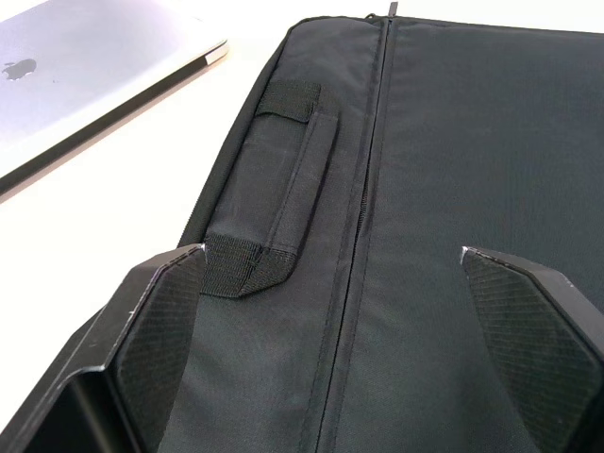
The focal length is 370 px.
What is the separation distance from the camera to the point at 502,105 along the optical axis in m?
0.26

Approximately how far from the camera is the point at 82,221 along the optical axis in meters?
0.22

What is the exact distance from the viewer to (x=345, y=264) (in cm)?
19.2

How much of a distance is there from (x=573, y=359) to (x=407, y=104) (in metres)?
0.23

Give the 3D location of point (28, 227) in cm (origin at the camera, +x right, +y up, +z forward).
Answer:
(-16.4, -0.2, 22.0)

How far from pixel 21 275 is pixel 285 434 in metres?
0.17

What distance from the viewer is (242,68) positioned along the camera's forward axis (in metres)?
0.31

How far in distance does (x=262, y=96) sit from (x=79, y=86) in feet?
0.50

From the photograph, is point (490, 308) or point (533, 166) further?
point (533, 166)

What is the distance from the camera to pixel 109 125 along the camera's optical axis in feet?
0.94

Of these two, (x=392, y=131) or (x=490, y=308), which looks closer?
(x=490, y=308)

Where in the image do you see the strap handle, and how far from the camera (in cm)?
(274, 178), 22.9 cm

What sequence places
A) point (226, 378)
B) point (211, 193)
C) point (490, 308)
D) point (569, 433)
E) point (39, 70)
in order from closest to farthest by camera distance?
point (569, 433) < point (490, 308) < point (226, 378) < point (211, 193) < point (39, 70)

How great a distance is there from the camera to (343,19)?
33.0 cm

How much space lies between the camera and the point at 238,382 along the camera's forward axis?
6.25 inches

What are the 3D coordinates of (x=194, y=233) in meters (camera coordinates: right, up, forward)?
(-0.060, -0.005, 0.208)

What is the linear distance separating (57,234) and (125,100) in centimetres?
12.5

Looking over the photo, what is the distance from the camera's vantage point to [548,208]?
20.7 centimetres
